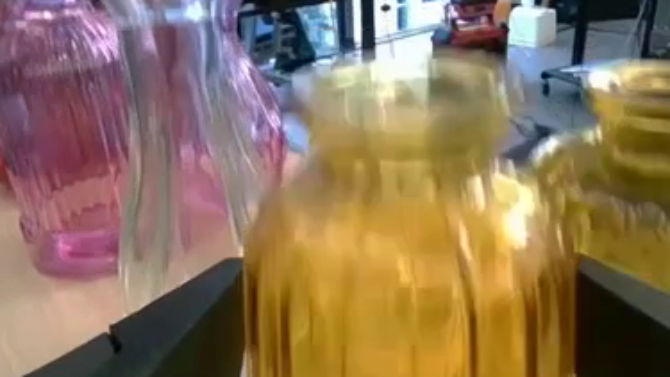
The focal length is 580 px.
Euclidean distance, fingertips → the yellow vase at (413, 288), in cm?
=> 2.9 cm
